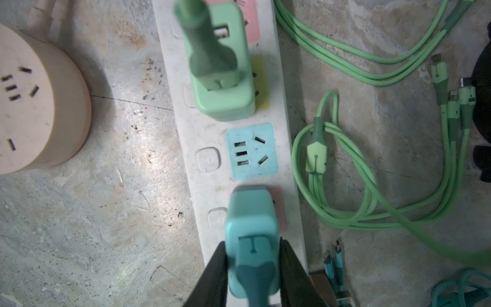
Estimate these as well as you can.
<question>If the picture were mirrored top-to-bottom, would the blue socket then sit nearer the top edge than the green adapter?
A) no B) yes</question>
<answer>B</answer>
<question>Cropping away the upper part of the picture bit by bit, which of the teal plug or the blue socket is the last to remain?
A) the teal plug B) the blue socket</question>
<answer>A</answer>
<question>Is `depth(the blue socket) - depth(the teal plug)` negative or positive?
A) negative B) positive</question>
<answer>B</answer>
